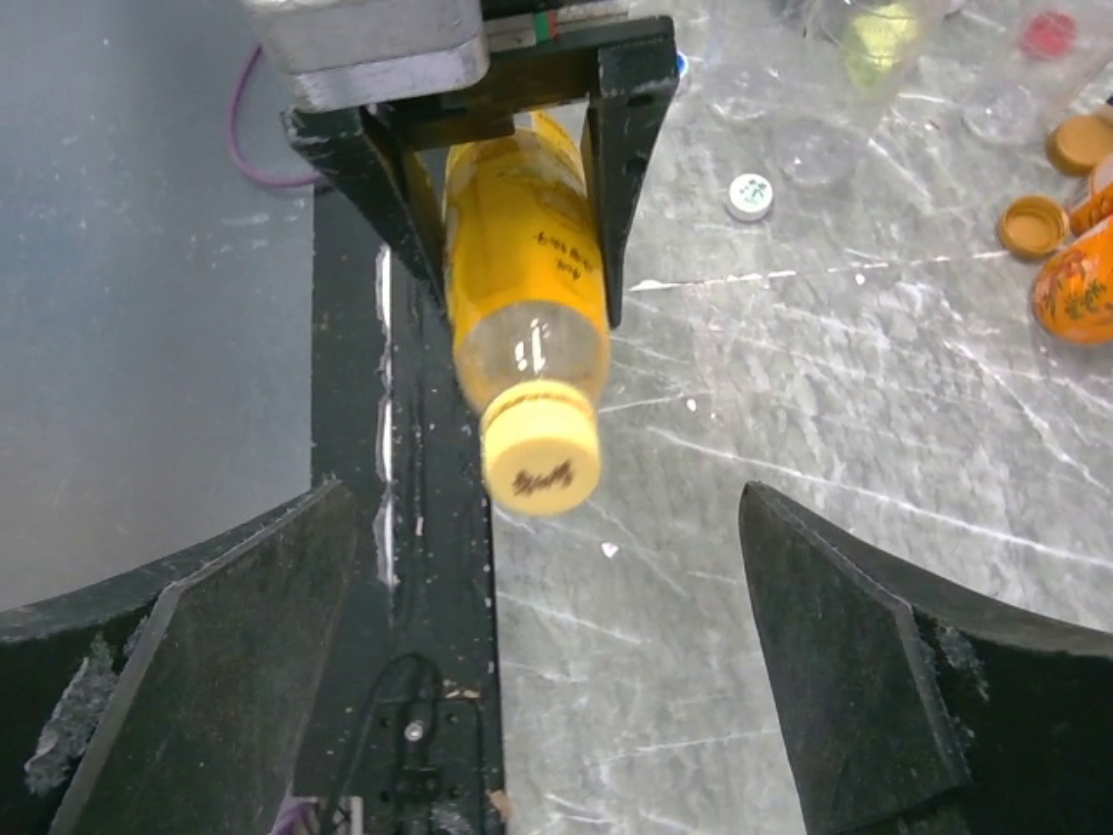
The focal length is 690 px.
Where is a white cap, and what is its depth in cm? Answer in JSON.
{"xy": [752, 192], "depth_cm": 46.3}
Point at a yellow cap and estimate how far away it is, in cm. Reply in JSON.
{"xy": [543, 461], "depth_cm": 16.8}
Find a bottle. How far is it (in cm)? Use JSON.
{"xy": [524, 260], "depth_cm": 20.7}
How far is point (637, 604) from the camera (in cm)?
41.6
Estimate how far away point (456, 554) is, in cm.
43.1
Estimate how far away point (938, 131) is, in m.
0.475
